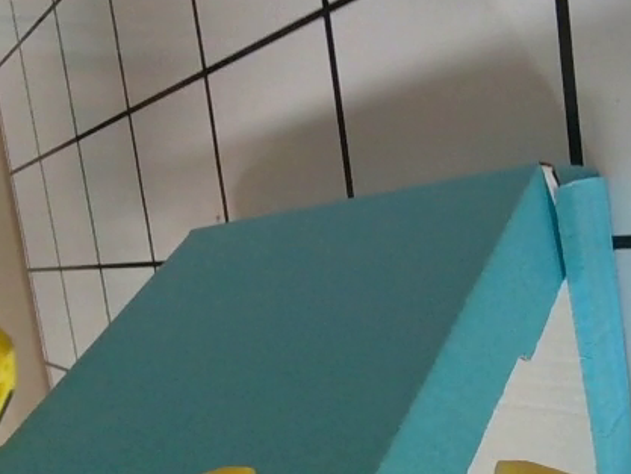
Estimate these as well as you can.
Depth check: which is nearer the camera, the spot at pixel 456,333 or the paper box at 301,361? Answer: the spot at pixel 456,333
the camera and the narrow rolled strip at 587,330 more than 33 cm apart? Answer: no
At what distance from the camera does the spot at pixel 309,296 appear? Answer: 17.9 cm
Which one is closer to the lens, the spot at pixel 528,444 or the spot at pixel 14,99, in this image? Answer: the spot at pixel 528,444
